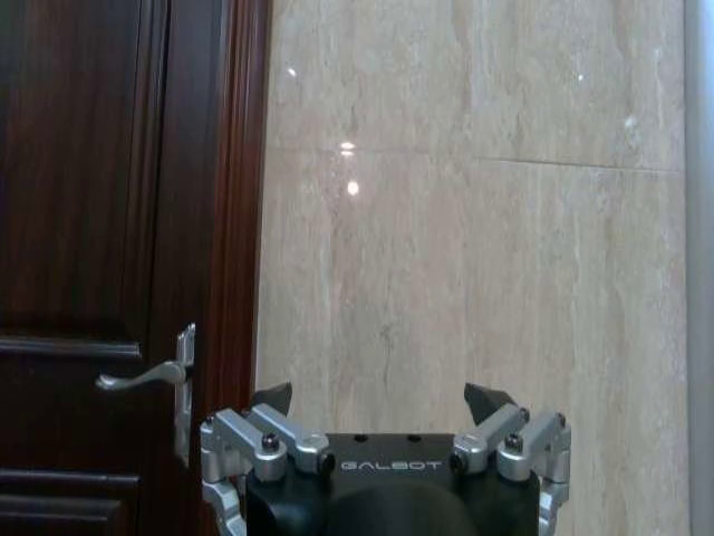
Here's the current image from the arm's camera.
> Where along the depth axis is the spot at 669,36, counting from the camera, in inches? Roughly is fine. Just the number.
20
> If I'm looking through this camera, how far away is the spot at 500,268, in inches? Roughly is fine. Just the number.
19
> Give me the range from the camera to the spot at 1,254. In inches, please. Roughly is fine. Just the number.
21
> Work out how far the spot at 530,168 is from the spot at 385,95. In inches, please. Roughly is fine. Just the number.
8
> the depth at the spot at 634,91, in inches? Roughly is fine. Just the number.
20
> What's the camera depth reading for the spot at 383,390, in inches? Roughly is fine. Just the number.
19
